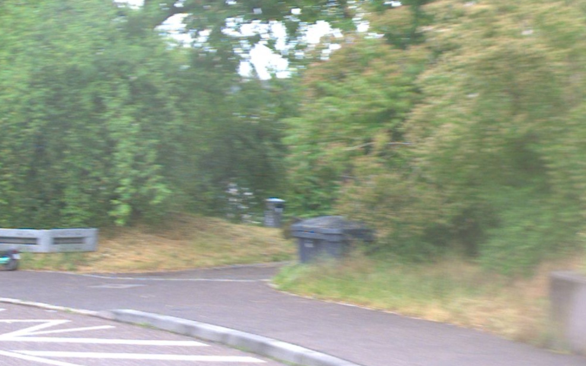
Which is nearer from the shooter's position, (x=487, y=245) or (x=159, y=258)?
(x=487, y=245)

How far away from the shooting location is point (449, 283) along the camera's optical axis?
763 inches

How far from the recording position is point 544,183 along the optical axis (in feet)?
62.0

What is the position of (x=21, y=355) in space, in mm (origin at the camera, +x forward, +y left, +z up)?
(17468, 2339, -1473)

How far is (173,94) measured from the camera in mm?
28599

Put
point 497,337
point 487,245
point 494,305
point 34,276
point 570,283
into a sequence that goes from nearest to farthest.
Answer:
point 570,283 → point 497,337 → point 494,305 → point 487,245 → point 34,276

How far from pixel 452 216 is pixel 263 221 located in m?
16.3

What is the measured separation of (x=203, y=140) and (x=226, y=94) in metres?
5.14

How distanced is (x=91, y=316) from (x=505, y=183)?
15.3 ft

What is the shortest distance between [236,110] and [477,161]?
17648 mm

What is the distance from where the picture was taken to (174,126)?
28349mm

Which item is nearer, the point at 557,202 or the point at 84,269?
the point at 557,202

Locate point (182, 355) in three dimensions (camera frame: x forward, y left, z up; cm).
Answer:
(1696, 92, -143)

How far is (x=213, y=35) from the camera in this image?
34.5 metres

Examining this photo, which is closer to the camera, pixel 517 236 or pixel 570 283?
pixel 570 283

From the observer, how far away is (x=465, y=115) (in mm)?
18934

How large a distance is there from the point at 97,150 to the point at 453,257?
8.01m

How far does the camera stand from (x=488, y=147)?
18.4 meters

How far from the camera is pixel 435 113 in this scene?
18.9 m

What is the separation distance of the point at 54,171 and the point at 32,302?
609 centimetres

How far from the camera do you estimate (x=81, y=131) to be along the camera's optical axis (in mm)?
28061

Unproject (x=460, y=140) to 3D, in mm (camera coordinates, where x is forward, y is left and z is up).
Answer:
(18586, -1533, 380)

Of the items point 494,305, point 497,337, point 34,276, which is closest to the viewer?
point 497,337
